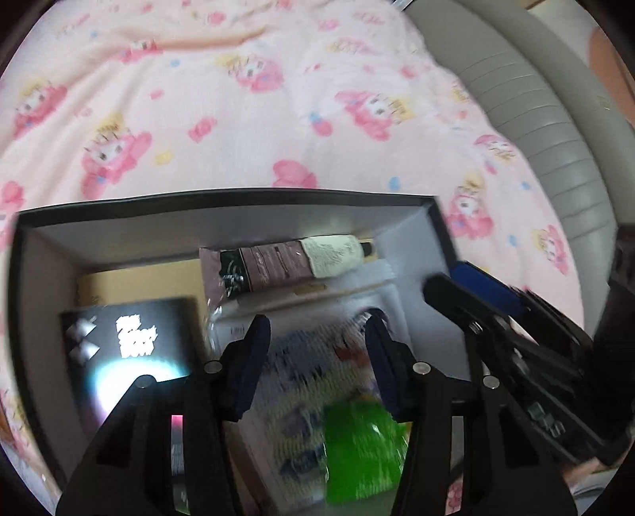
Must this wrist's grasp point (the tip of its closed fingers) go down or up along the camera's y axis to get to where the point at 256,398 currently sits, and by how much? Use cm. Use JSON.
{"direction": "down", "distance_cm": 5.9}

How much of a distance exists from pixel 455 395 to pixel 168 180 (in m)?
0.229

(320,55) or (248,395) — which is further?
(320,55)

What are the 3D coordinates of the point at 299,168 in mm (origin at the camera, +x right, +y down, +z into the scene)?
(-15, -86, 217)

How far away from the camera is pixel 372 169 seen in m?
0.245

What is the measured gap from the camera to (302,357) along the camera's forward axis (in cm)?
16.3

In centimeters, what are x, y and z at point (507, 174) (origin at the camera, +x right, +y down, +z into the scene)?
(31.3, -13.9, 28.7)

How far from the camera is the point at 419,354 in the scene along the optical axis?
205 millimetres

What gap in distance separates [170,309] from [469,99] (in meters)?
0.642

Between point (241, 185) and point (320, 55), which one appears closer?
point (241, 185)

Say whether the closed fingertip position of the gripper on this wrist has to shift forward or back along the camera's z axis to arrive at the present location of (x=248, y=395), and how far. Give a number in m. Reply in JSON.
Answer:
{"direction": "back", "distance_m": 0.057}

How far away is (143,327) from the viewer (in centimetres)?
11.9

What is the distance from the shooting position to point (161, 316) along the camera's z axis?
5.00 inches

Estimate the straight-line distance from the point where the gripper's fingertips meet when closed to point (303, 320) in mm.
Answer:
42

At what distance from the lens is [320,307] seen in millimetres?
179

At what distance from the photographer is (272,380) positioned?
0.490ft

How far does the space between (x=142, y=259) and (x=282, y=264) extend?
0.349 feet

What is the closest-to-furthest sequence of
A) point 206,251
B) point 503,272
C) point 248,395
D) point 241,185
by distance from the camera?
point 248,395
point 206,251
point 241,185
point 503,272

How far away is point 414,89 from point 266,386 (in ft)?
1.366

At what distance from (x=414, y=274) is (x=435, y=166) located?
0.486 feet

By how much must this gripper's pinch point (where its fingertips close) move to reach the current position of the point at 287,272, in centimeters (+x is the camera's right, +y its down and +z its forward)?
(-2.0, -2.6, 4.1)

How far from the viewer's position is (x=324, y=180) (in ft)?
0.744

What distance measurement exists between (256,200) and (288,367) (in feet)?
0.368

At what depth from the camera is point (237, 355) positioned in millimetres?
82

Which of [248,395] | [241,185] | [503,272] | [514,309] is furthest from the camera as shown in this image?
[503,272]

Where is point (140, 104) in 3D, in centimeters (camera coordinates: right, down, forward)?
(-19.1, -17.0, 17.1)

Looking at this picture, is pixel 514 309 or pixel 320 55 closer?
pixel 514 309
